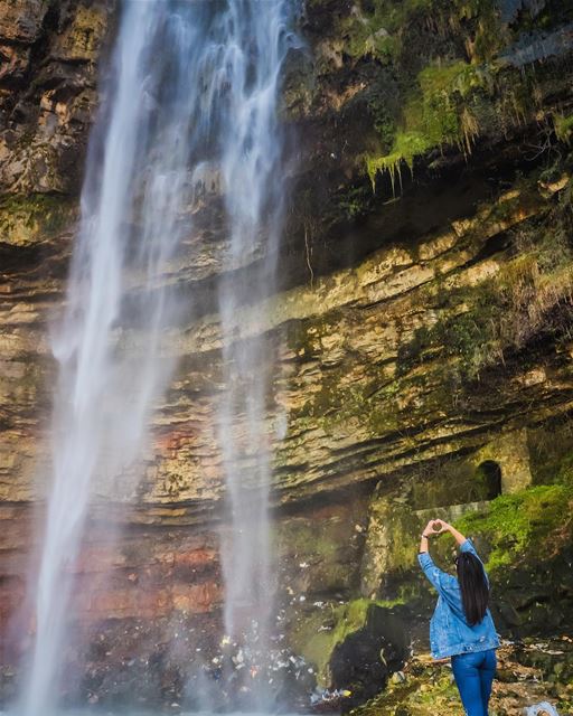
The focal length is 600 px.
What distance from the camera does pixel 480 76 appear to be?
8852 millimetres

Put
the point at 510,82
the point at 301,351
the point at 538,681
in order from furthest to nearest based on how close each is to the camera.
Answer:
the point at 301,351, the point at 510,82, the point at 538,681

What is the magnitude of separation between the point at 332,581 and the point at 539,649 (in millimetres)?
4285

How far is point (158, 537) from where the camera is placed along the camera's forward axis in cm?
1073

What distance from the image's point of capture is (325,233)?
993 centimetres

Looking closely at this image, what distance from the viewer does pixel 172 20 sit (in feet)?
42.1

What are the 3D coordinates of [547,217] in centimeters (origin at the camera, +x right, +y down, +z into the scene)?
(381, -205, 872)

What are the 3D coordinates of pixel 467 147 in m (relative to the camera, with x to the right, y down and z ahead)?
(2.59, -3.03, 8.59)

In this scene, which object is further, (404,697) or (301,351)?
(301,351)

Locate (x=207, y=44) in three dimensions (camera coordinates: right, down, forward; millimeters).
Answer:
(-1648, -6559, 12508)

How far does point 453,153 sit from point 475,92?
3.18 ft

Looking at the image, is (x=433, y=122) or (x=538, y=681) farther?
(x=433, y=122)

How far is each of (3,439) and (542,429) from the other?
8.83 metres

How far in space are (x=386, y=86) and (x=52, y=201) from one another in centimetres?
619

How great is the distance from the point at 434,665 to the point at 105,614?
632 cm

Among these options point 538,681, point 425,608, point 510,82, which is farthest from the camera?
point 510,82

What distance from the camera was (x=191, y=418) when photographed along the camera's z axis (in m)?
10.8

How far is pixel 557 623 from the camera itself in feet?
19.6

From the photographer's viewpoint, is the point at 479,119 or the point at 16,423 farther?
the point at 16,423

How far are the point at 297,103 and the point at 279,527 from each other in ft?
24.9

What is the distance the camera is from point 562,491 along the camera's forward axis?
7.18m

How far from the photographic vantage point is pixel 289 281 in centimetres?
1052

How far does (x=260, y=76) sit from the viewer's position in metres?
11.6
